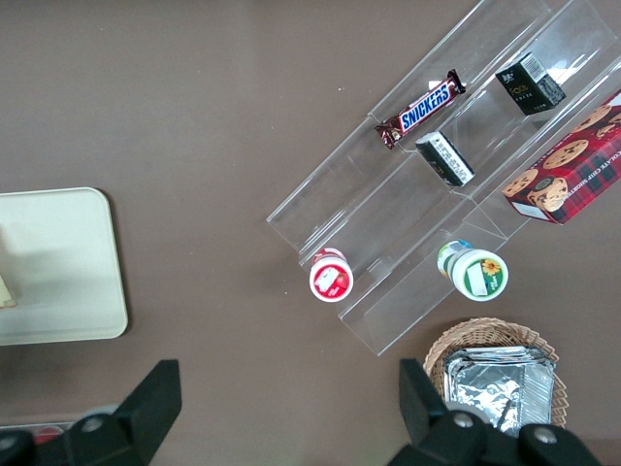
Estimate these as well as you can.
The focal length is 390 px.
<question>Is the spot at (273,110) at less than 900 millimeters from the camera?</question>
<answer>yes</answer>
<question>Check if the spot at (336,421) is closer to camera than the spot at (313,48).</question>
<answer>no</answer>
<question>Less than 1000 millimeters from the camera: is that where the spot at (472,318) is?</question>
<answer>yes</answer>
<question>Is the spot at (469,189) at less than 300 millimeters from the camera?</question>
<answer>no</answer>
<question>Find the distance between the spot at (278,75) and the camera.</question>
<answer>Maybe 593 millimeters.</answer>
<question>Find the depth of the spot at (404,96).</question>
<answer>588 millimeters, roughly.</answer>
